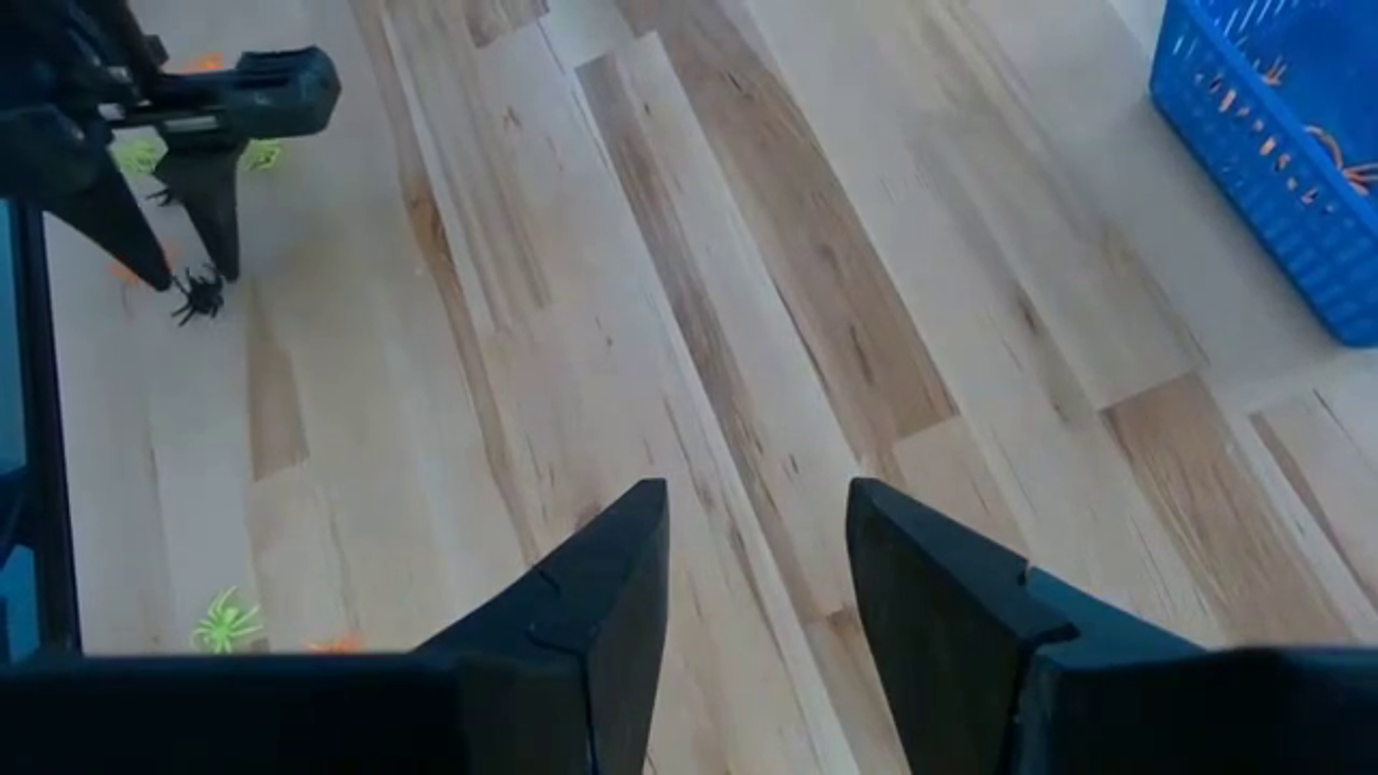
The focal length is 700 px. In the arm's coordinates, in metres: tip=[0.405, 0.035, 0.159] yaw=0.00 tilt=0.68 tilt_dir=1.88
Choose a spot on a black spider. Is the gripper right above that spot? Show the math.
Black spider: at (203, 291)
Where the gripper would land: (836, 559)
Error right in the picture ~ -0.316 m
Error up in the picture ~ 0.137 m
Picture right, in the arm's axes = (cos(yaw), sin(yaw)) = (cos(0.00), sin(0.00)) = (1.000, 0.000)
Picture up, in the arm's axes = (-sin(yaw), cos(yaw)) = (0.000, 1.000)
Move = error right * picture right + error up * picture up = -0.316 * (1.000, 0.000) + 0.137 * (0.000, 1.000) = (-0.316, 0.137) m
Goal = tip + move = (0.405, 0.035) + (-0.316, 0.137) = (0.089, 0.172) m
Distance to move = sqrt((-0.316)**2 + 0.137**2) = 0.344 m
Lined up (within 0.02 m)? 0.344 >= 0.02, so no
